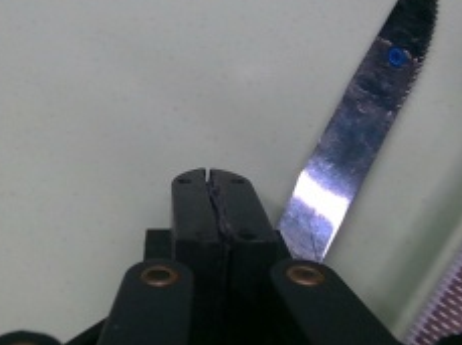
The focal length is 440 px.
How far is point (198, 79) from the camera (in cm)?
13.3
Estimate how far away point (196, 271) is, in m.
0.076
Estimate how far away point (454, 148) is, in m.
0.110
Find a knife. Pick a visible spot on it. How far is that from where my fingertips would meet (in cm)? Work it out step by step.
Where the fingertips would meet: at (205, 204), depth ≈ 11.2 cm
Knife: at (329, 180), depth ≈ 11.3 cm
Forward = object depth − fingertip depth = 11.3 − 11.2 = 0.1 cm
Right of the fingertips ≈ 3.2 cm
Down from the fingertips ≈ -0.6 cm
Total distance = √(forward² + right² + down²) = √(0.1² + 3.2² + (-0.6)²) = 3.3 cm
